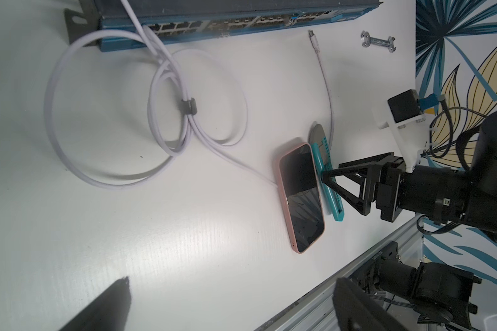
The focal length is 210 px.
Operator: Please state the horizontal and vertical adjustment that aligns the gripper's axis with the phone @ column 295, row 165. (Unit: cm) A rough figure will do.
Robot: Move the gripper 9 cm right and 5 cm down.
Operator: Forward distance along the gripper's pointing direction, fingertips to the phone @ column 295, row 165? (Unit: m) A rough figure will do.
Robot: Roughly 0.21 m ahead of the tips.
